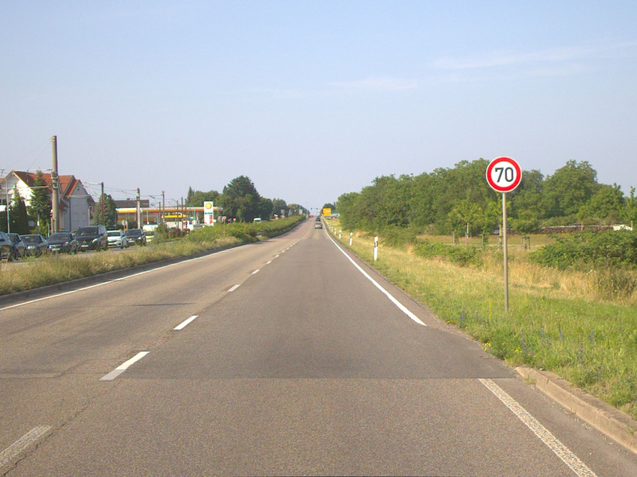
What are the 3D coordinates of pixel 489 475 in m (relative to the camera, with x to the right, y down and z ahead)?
(1.06, 1.47, 8.48)

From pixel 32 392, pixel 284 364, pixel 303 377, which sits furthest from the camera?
pixel 284 364

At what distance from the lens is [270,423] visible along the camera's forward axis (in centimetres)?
1053

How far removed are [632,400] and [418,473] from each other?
8.76 feet

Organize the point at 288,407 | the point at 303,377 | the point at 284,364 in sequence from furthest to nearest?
1. the point at 284,364
2. the point at 303,377
3. the point at 288,407

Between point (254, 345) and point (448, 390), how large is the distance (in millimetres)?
5116

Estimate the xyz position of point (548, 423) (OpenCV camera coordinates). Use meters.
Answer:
(1.79, 1.43, 10.59)

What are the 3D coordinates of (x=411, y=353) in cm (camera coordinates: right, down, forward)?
(112, 137, 1633)

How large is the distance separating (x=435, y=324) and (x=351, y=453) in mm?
12056

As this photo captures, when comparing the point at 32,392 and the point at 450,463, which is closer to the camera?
the point at 450,463

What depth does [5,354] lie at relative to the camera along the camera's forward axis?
1593 centimetres

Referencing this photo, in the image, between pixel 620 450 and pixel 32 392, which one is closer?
pixel 620 450

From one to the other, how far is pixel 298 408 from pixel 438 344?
6398mm

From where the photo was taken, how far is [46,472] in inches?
335

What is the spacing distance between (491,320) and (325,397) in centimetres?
844

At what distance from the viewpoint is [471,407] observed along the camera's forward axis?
37.9 feet

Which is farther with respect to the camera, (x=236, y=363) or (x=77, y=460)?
(x=236, y=363)

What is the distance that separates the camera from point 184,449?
9.32 meters

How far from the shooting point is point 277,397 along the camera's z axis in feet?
39.9

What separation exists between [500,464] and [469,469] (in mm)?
344

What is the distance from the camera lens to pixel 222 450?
9.36 metres

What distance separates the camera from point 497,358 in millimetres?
15337

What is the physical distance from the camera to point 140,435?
32.9 feet
